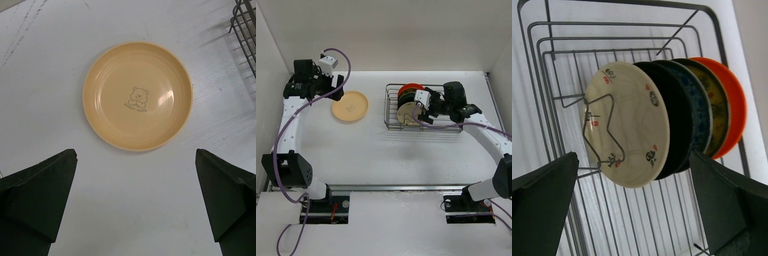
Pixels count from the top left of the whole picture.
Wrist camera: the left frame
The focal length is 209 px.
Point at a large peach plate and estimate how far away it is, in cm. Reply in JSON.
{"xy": [137, 96], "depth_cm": 39.6}
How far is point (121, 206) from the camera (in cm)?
39.2
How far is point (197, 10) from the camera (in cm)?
40.3
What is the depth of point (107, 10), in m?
0.409
